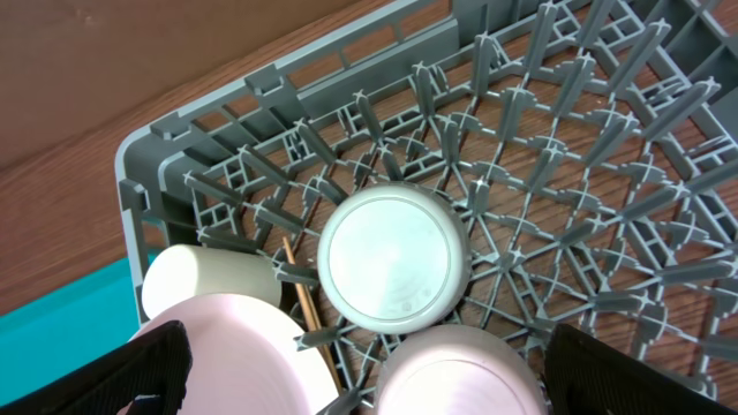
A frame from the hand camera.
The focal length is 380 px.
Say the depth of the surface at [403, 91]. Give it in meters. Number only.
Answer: 0.376
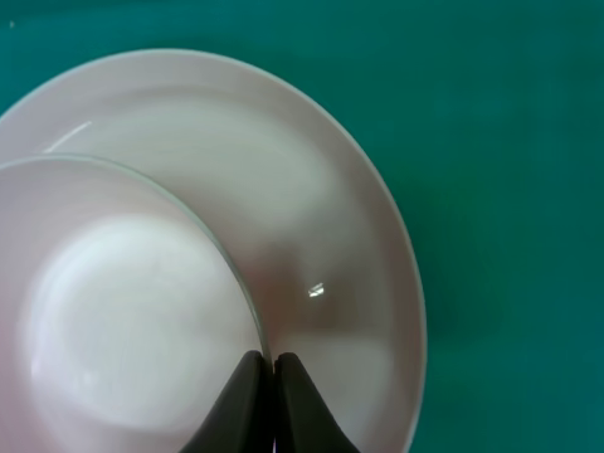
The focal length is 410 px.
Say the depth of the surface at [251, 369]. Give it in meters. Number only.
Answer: 0.082
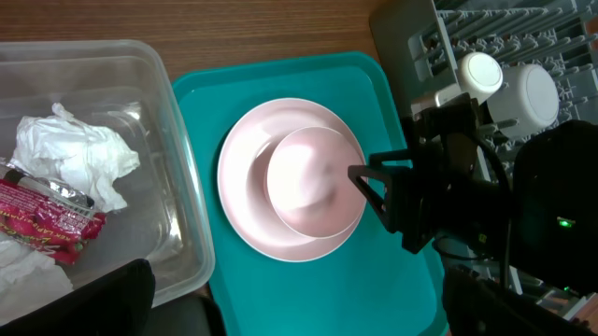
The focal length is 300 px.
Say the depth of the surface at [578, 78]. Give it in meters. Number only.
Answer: 0.517
